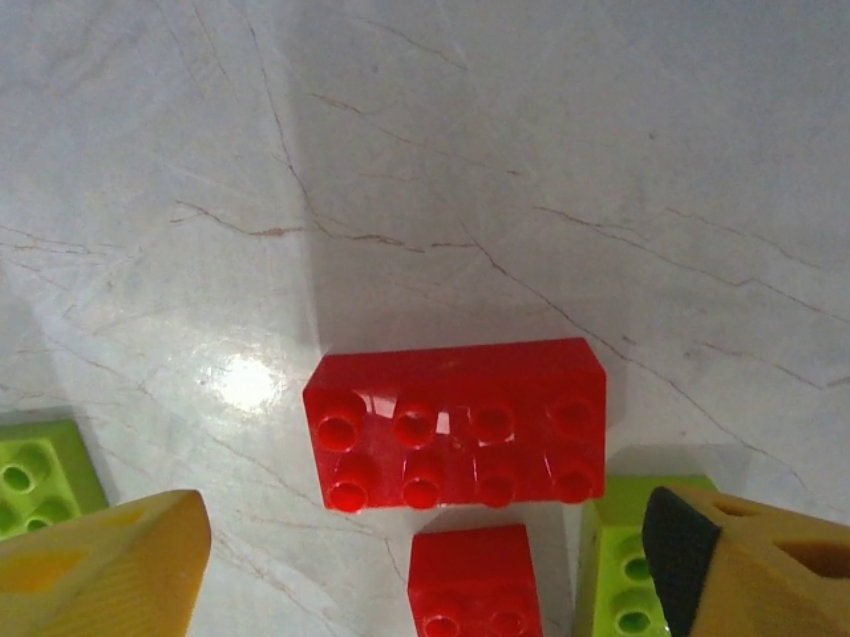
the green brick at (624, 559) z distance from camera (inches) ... 4.6
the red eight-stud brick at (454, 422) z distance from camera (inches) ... 4.4
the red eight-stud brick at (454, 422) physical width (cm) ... 3.5
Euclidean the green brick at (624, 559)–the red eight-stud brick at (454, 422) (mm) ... 51
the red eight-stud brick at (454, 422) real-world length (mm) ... 63
